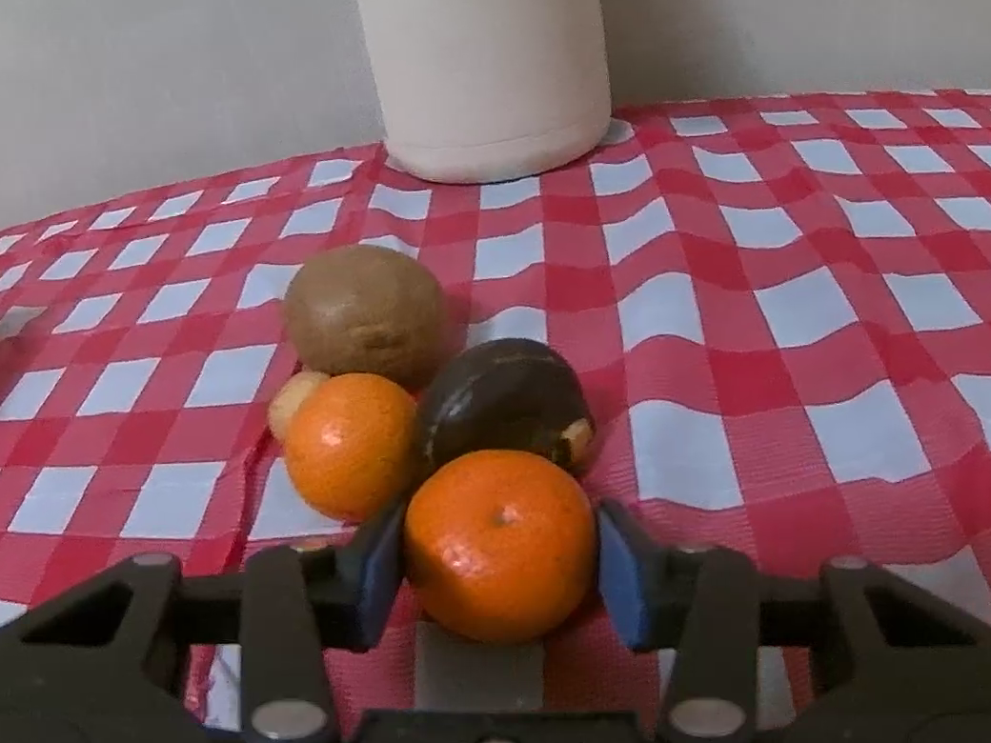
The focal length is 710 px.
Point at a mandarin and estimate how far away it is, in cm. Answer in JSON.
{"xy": [500, 545], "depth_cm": 12.0}
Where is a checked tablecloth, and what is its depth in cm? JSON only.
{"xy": [901, 313], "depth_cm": 21.5}
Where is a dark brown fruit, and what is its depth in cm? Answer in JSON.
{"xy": [504, 404], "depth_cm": 16.4}
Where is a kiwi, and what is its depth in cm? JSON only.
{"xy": [367, 321], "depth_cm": 20.4}
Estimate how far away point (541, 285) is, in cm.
26.3
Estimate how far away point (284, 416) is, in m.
0.197
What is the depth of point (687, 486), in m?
0.174
